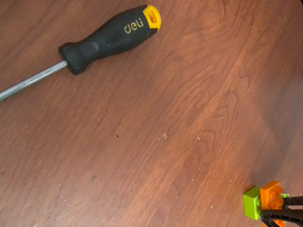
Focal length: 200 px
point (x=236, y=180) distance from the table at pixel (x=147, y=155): 13.9 centimeters.
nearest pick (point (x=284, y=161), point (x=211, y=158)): Point (x=211, y=158).
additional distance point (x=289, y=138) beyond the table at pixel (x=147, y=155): 10.0 centimeters.
